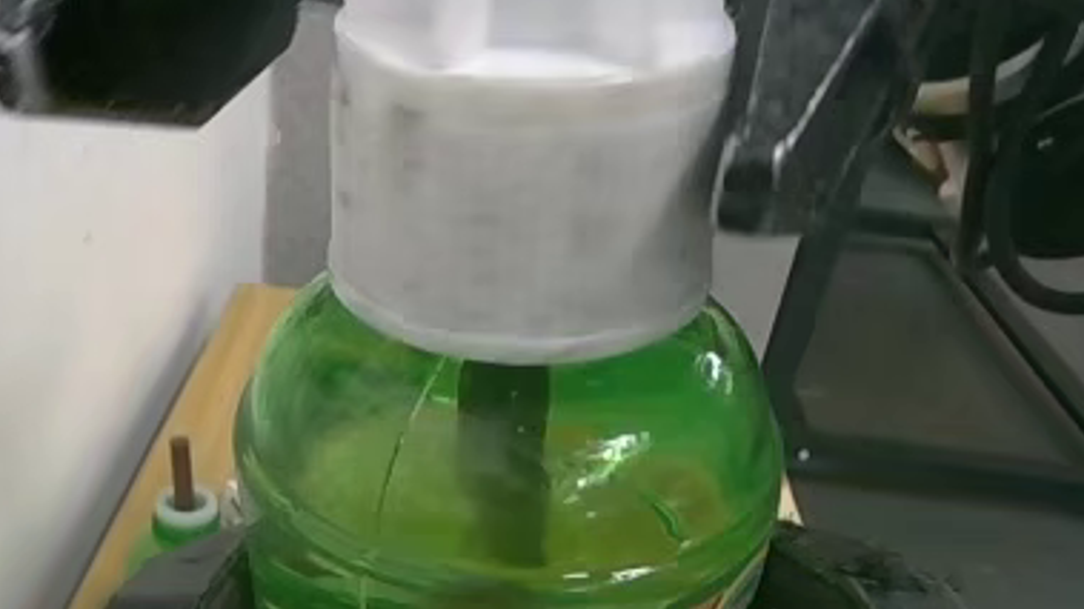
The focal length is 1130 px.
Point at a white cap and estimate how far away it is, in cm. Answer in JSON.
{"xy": [533, 21], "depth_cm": 6.1}
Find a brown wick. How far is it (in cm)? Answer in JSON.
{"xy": [178, 444], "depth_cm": 38.1}
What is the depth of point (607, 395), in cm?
7.3
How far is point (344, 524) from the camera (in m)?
0.08
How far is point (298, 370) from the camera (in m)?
0.08
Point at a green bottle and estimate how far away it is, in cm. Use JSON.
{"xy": [507, 558], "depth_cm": 7.6}
